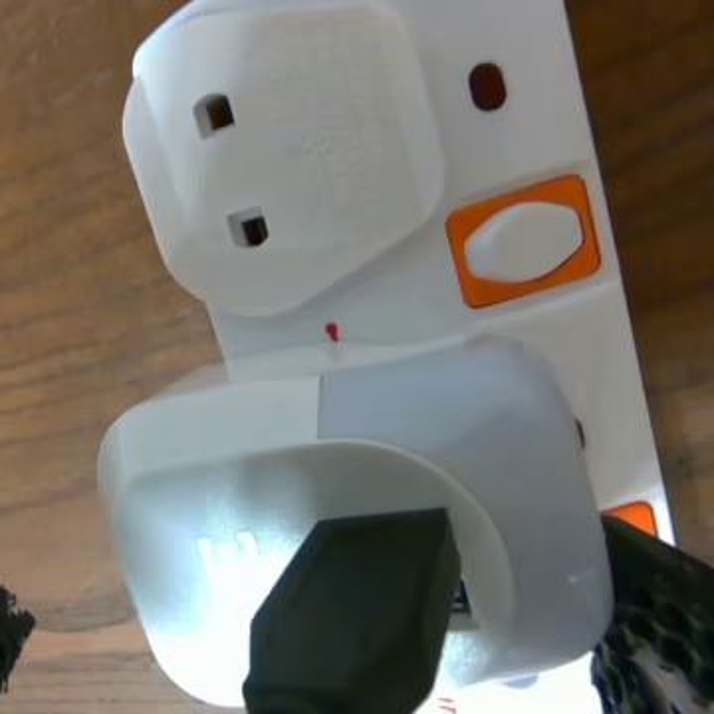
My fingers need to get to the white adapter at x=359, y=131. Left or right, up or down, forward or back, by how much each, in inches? right: 0.6 inches; up: 2.4 inches; forward: 1.1 inches
